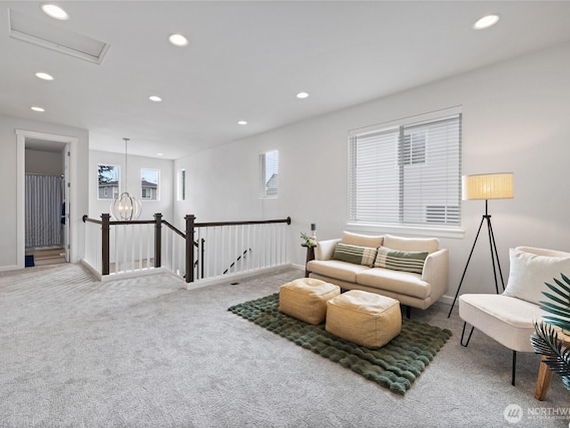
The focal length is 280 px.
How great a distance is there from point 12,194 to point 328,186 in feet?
18.3

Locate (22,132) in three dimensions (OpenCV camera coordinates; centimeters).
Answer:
(-473, -146, 491)

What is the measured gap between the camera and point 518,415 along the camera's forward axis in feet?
5.36

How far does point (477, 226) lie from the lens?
10.8ft

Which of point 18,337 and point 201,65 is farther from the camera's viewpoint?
point 201,65

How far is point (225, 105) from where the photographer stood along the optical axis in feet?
14.2

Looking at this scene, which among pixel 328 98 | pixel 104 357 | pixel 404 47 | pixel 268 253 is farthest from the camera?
pixel 268 253

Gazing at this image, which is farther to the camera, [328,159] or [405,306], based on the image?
[328,159]

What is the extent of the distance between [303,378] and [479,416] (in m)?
1.01

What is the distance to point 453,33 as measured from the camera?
259cm

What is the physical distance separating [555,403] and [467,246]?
186 centimetres

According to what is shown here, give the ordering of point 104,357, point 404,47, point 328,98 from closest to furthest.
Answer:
point 104,357 → point 404,47 → point 328,98

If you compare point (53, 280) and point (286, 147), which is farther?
point (286, 147)

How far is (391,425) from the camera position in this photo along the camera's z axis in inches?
60.2

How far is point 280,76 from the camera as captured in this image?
3379 mm

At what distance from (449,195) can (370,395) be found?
2.68m

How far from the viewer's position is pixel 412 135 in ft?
12.7

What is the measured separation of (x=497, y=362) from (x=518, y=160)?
2.05 meters

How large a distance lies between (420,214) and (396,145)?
1.01 metres

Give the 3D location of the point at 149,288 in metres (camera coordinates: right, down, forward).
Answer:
(-1.86, 1.02, 3.80)

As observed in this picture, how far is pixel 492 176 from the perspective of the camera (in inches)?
105

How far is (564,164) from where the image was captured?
2773 millimetres

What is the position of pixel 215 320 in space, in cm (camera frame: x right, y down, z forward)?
(-70, 107, 282)
